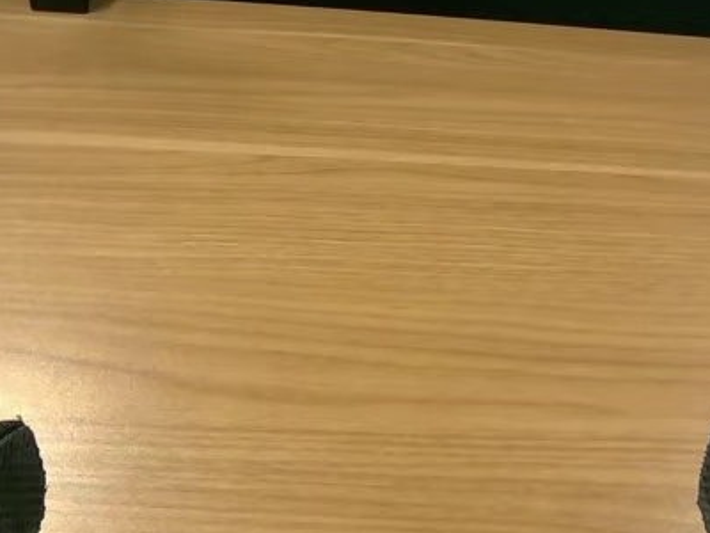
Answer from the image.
From point <87, 397>, how far is point <142, 326>, in mm?
Answer: 40 millimetres.
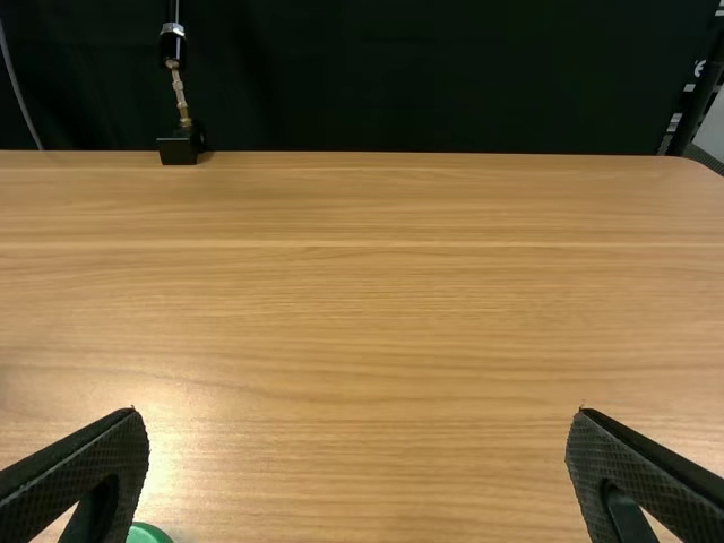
From the dark curtain seen at <396, 79>, how far is point <431, 174>, in mm?
Answer: 279 millimetres.
